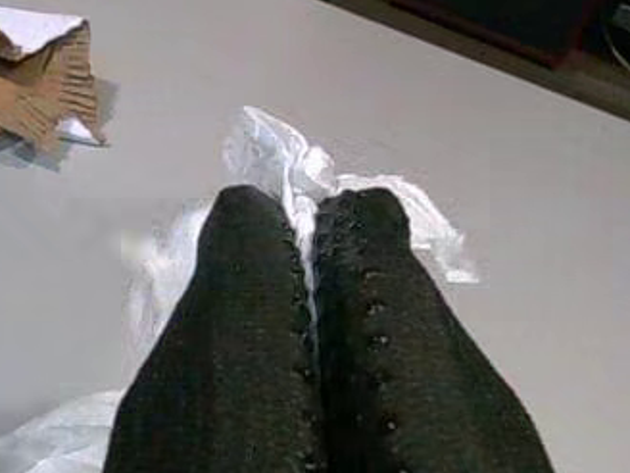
more remote of the spot at pixel (66, 127) and the spot at pixel (20, 225)	spot at pixel (66, 127)
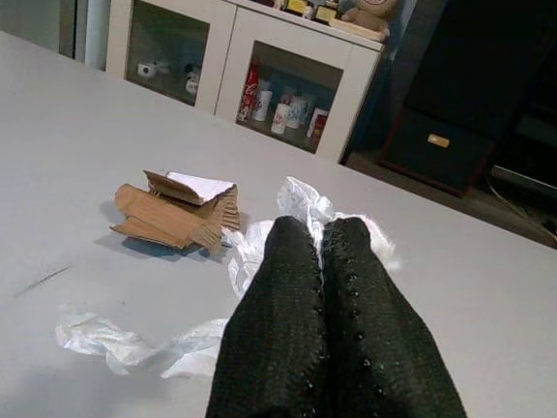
more remote of the tissue at (302, 201) and the cardboard at (176, 212)	cardboard
